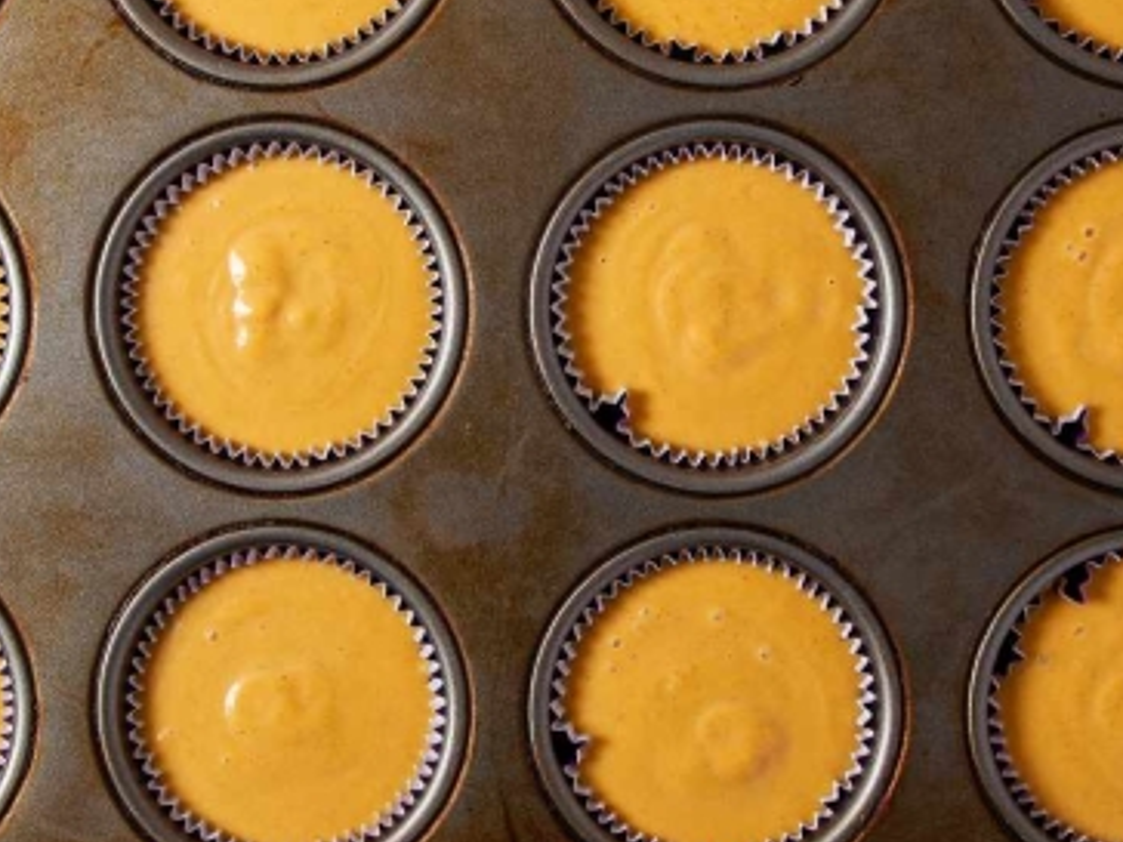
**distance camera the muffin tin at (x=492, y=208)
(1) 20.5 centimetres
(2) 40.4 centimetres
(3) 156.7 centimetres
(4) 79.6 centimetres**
2

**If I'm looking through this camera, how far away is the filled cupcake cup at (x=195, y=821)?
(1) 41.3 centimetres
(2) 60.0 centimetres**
1

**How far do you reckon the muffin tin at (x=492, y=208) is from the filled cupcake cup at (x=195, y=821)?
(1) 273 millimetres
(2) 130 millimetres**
2

